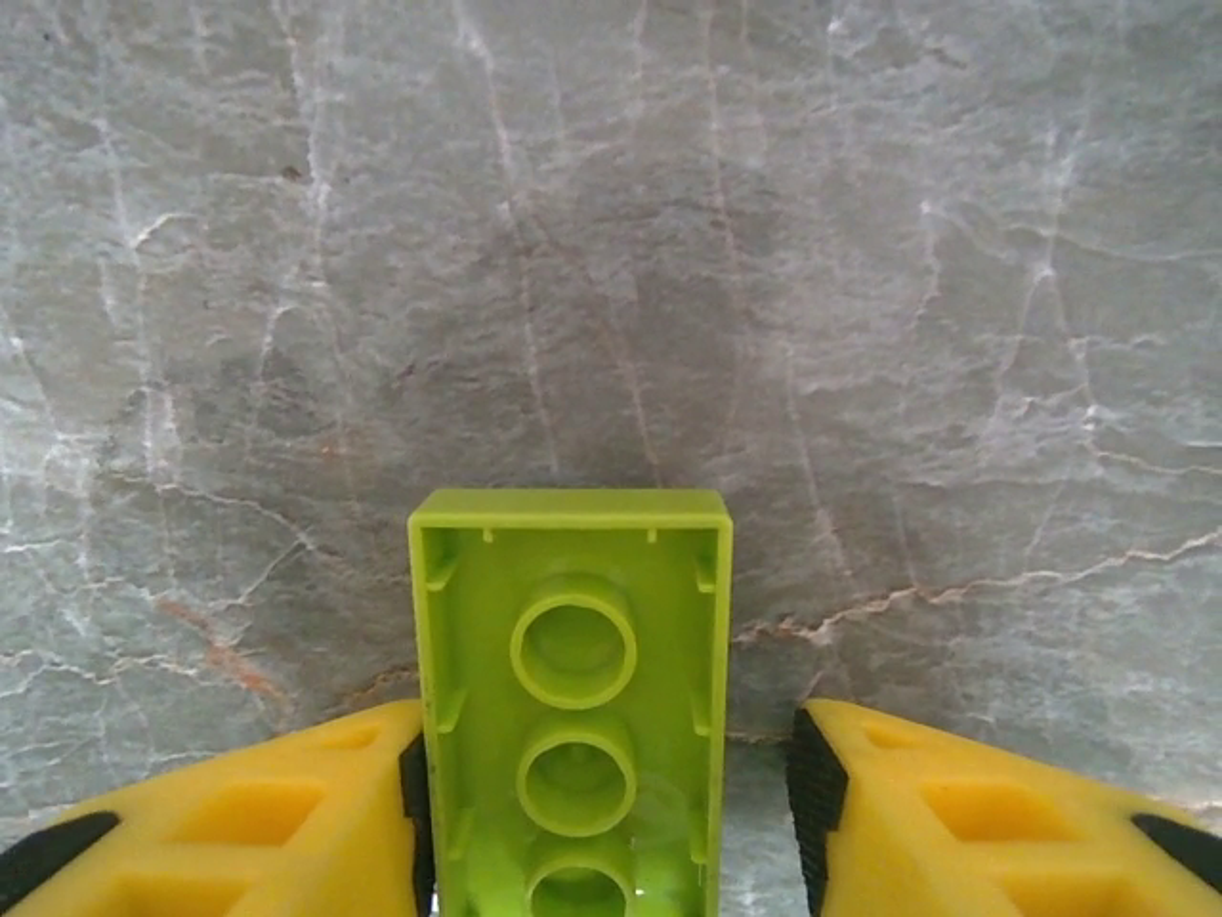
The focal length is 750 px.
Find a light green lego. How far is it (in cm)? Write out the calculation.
Location: (575, 606)
Edges: (426, 703), (724, 703)
Apparent span = 724 - 426 = 298 px
Real span ≈ 3.1 cm
Distance from the camera = focal length * real span / apparent span = 750 * 3.1 / 298 = 7.8 cm
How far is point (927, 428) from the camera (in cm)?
8.4
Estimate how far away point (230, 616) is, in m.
0.091
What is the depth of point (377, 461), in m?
0.086
